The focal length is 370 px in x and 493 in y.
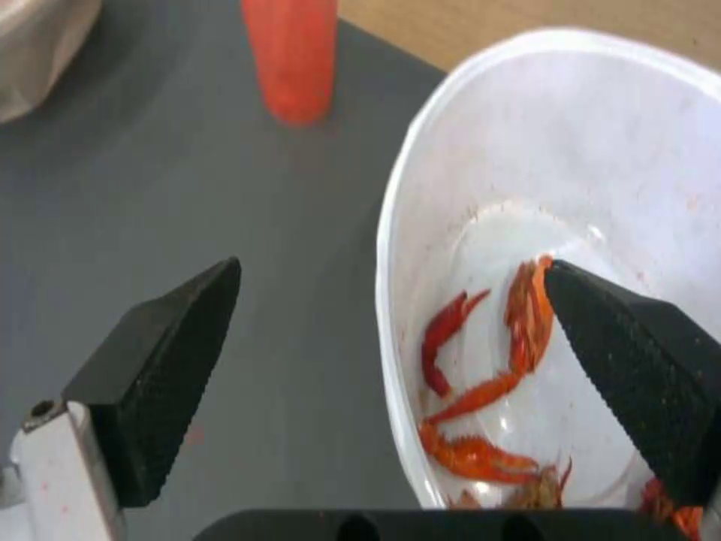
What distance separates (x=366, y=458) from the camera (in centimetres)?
19.8

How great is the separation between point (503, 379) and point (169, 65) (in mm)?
308

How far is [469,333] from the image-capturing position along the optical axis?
21.9 centimetres

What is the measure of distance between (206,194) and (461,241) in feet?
0.579

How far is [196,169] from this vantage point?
0.856 feet

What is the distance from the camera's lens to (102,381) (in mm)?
69

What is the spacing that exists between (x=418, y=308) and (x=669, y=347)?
149 millimetres

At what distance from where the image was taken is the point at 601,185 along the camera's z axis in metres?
0.221

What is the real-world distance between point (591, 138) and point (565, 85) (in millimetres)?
31

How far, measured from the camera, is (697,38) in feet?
1.145

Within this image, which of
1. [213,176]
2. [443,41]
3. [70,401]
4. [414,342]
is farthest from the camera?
[443,41]

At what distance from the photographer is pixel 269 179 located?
0.261 m

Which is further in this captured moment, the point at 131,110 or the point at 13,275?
the point at 131,110

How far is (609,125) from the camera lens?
0.677ft

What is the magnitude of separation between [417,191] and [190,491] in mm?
164

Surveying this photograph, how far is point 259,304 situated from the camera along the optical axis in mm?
227

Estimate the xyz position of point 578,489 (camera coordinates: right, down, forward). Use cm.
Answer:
(11.8, 8.9, 19.7)

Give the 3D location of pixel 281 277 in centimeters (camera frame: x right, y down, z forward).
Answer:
(-5.2, 0.2, 23.5)

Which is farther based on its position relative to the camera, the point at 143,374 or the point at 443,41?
the point at 443,41

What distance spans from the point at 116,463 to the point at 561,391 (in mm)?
223

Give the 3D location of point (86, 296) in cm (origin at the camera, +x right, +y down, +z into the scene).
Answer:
(-17.1, 1.1, 22.3)

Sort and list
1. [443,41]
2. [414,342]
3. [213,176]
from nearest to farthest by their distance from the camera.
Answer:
[414,342] < [213,176] < [443,41]

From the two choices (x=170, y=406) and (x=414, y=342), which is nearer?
(x=170, y=406)
